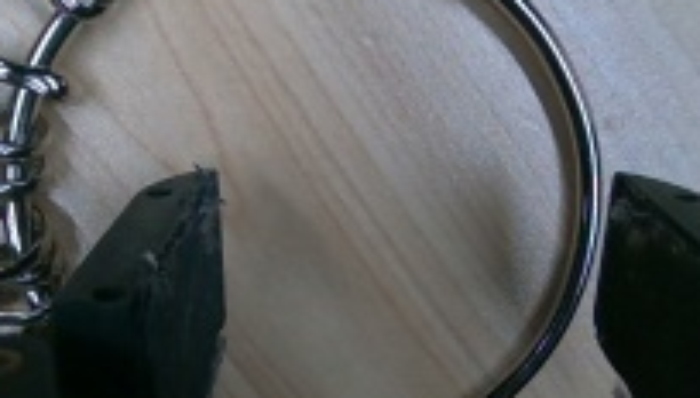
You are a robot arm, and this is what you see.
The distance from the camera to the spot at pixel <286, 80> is 110 millimeters.
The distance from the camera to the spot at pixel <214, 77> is 109 millimeters.
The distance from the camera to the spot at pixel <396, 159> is 114 millimeters.
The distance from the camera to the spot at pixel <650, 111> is 119 millimeters.
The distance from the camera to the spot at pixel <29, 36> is 105 millimeters.
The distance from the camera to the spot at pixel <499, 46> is 114 millimeters.
